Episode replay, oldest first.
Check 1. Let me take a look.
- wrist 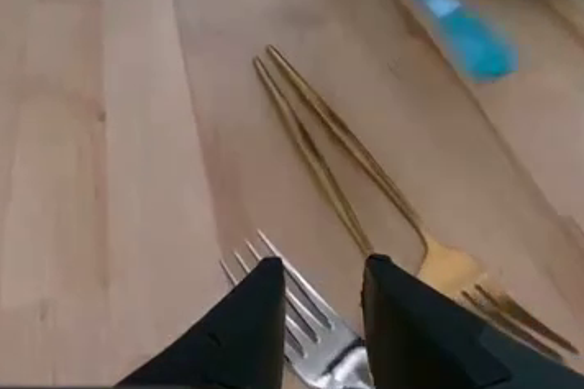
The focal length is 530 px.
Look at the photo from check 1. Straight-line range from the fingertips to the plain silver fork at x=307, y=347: 88 mm.
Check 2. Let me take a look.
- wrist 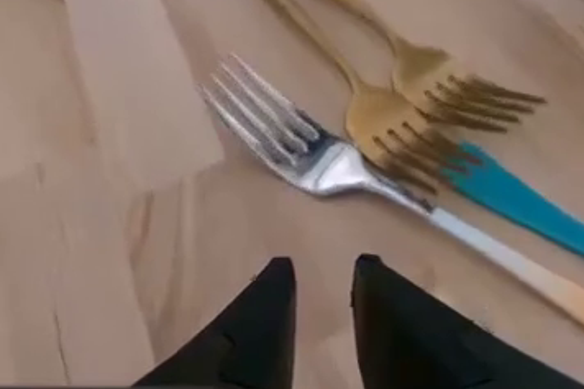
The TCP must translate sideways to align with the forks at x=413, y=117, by 39 mm to the right.
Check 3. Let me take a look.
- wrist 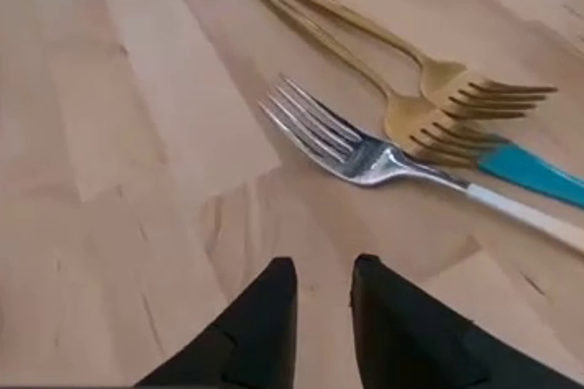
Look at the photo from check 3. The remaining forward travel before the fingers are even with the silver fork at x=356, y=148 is 124 mm.
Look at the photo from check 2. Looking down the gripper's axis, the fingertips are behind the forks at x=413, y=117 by 98 mm.
